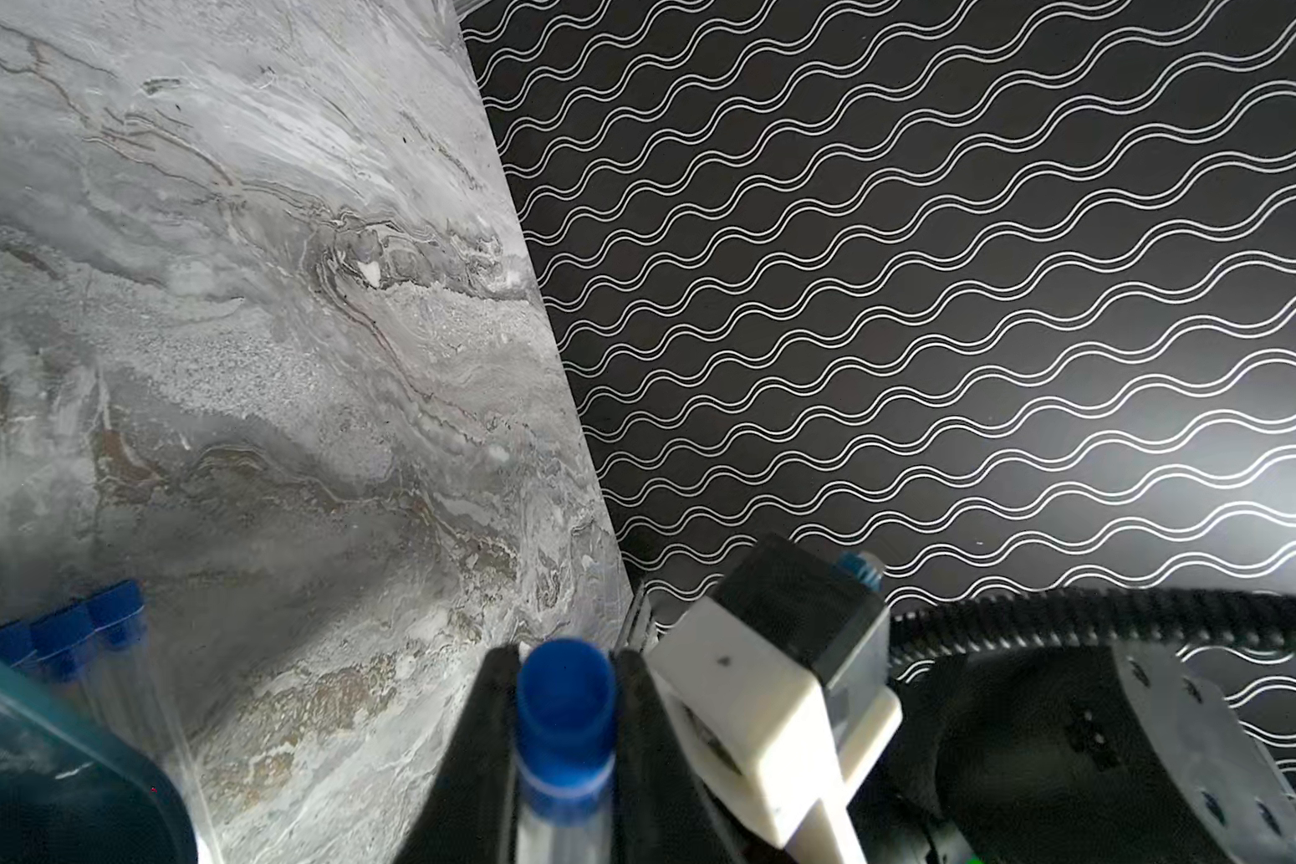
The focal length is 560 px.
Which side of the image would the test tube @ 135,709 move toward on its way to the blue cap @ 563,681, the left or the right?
Right.
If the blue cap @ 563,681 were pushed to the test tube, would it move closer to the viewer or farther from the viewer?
Farther.
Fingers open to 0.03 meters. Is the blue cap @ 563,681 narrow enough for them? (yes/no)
Yes.
